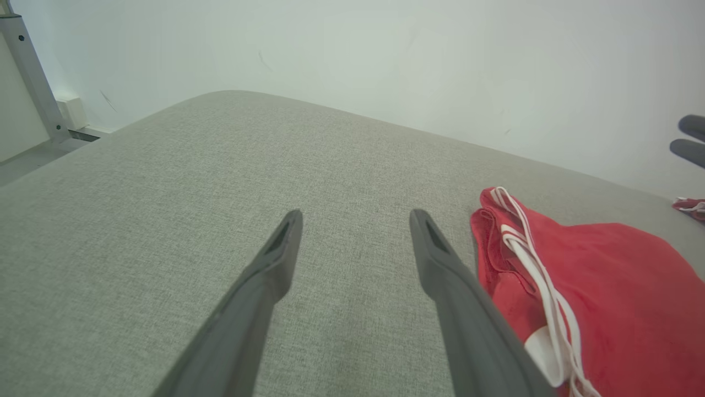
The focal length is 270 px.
[request] Looking at this photo, would you say the garment at (x=606, y=286) is nearer to the camera than pixel (x=581, y=352)? Answer yes or no.
[reply] no
[request] I'd like the distance from the camera to pixel (x=306, y=193). (in metres)
[reply] around 0.251 meters
[request] What's the depth to pixel (x=576, y=268) in metres?
[reply] around 0.206 meters
